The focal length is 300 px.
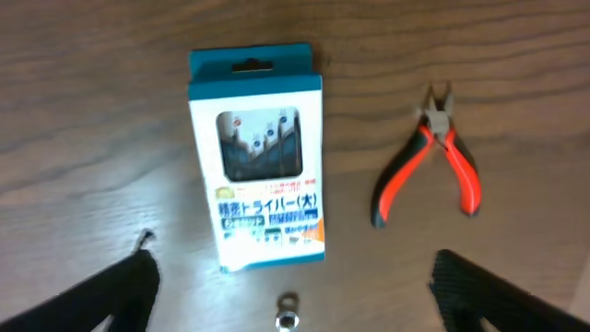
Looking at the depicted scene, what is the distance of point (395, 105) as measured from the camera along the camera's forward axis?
0.678 feet

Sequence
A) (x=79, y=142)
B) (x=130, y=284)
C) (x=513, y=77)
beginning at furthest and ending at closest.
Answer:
(x=513, y=77)
(x=79, y=142)
(x=130, y=284)

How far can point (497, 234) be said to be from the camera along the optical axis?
0.856 feet

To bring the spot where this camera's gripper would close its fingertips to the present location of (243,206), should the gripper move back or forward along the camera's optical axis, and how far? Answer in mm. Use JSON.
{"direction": "forward", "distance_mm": 99}

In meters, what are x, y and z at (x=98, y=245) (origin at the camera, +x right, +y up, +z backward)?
(-0.141, -0.059, -0.215)

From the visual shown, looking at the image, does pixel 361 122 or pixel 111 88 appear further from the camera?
pixel 361 122

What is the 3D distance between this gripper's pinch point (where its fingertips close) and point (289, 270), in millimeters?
159

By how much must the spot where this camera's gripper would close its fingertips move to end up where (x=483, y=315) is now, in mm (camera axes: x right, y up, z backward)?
(45, 0, 26)

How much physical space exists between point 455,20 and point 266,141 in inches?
5.71

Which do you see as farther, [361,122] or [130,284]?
[361,122]

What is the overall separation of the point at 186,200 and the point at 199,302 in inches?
3.71

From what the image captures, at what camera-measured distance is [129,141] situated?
0.629 feet

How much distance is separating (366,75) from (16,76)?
209 mm

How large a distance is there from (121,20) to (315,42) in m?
0.113

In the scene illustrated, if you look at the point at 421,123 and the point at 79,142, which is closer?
the point at 79,142

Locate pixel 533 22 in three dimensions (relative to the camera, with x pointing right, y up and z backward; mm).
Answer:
(161, 95, -198)

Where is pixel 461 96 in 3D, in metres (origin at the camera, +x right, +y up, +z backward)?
(0.120, 0.048, -0.211)

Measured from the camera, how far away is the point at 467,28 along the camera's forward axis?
0.194m

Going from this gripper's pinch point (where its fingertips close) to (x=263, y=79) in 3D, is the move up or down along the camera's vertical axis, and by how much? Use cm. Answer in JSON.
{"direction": "up", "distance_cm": 8.3}

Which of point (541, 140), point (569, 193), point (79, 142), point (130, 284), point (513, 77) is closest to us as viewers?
point (130, 284)

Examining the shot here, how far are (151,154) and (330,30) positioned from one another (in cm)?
13.9

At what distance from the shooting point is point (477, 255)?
0.266 metres

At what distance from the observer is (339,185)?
223mm

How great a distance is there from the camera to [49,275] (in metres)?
0.218

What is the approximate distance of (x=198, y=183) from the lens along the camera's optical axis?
0.208 meters

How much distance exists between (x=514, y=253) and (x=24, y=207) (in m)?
0.393

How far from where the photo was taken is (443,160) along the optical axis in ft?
0.746
